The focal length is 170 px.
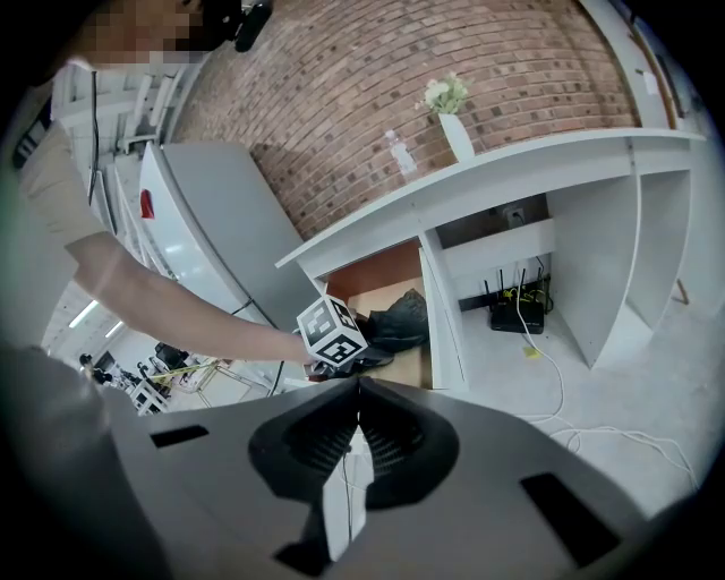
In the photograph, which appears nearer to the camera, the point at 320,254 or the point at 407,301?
the point at 407,301

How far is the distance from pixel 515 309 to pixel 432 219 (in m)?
0.783

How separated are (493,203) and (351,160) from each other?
715 mm

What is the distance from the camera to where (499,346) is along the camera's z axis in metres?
0.638

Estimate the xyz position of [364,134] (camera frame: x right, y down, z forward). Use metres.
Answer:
(0.011, -0.710, 0.607)

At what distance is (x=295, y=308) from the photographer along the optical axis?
0.788 m

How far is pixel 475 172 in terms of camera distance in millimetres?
206

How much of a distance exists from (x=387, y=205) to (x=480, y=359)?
0.758m

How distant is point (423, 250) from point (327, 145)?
764mm

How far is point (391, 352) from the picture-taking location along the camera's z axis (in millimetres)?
331

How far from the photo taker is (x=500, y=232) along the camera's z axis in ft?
1.859

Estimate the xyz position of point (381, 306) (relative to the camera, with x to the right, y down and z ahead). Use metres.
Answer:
(0.053, 0.037, 0.464)

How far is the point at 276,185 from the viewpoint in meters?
0.856

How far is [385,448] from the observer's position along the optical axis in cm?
7.7

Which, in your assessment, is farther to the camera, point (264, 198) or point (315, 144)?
point (264, 198)

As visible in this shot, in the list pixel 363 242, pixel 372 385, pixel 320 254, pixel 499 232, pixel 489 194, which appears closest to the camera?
pixel 372 385

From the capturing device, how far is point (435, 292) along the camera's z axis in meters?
0.318

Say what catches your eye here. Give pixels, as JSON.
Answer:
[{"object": "brick wall", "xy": [450, 65]}]
